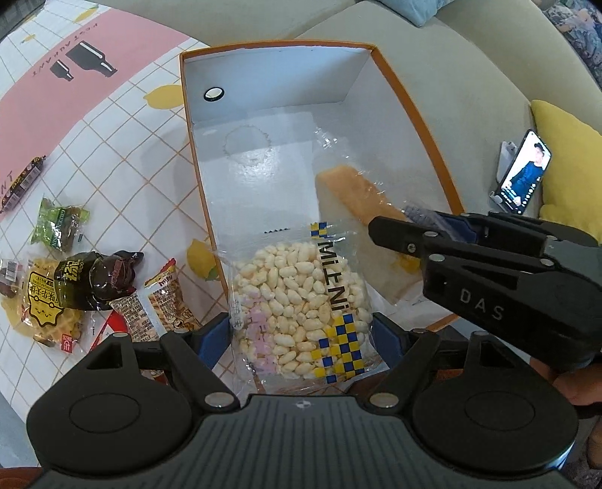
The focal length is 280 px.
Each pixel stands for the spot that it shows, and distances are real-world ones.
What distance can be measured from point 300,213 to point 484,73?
0.633 metres

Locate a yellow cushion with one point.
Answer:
[564,151]

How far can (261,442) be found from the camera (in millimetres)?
47

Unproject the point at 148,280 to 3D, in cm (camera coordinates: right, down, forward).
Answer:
(-14.9, 2.8, 24.2)

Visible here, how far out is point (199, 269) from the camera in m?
0.278

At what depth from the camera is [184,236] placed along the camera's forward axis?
0.280m

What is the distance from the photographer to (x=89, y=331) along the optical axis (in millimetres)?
233

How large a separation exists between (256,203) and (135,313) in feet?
0.569

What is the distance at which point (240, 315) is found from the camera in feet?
0.444

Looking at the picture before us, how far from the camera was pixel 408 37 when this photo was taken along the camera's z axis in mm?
434

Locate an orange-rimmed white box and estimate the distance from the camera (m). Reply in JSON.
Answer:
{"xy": [414, 113], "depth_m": 0.247}

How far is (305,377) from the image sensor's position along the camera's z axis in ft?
0.415

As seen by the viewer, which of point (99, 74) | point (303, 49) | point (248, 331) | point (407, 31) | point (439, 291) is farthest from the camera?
point (407, 31)

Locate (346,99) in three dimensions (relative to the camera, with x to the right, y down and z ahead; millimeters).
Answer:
(62, -213, 349)

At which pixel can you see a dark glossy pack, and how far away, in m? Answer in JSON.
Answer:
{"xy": [94, 278], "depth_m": 0.221}

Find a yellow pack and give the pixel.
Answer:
(41, 305)

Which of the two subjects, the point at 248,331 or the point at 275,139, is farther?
the point at 275,139

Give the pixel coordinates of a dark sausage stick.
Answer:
(25, 184)

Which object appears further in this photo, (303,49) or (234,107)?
(234,107)

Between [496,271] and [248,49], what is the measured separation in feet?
0.902

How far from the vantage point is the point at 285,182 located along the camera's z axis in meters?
0.319

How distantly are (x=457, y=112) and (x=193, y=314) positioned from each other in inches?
21.06

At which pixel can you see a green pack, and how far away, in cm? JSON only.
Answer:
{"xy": [62, 226], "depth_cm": 22.6}
